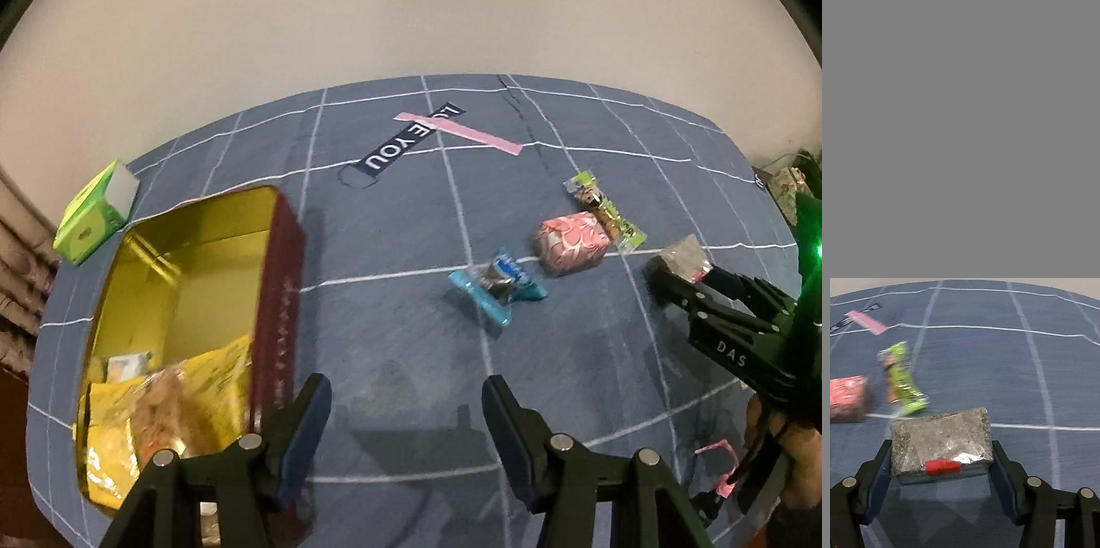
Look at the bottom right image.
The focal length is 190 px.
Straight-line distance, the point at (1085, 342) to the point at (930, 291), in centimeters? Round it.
25
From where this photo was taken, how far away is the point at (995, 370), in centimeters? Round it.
17
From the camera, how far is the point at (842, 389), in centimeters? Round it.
13
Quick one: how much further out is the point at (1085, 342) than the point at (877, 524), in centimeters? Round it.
10
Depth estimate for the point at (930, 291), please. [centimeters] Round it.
27
